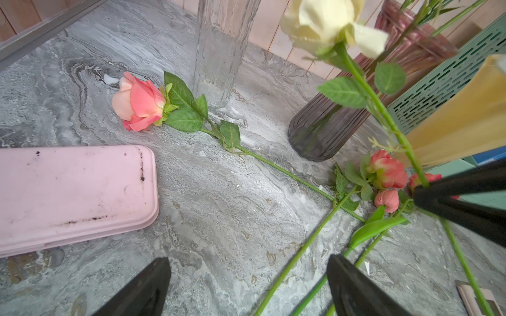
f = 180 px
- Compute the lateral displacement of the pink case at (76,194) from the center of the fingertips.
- Looks like 16.3 centimetres left.
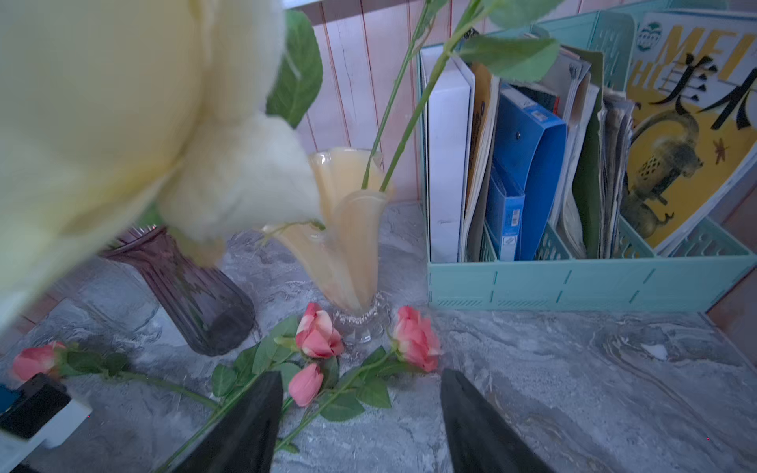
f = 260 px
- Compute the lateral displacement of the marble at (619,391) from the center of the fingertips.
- Looks like 28.2 centimetres right.
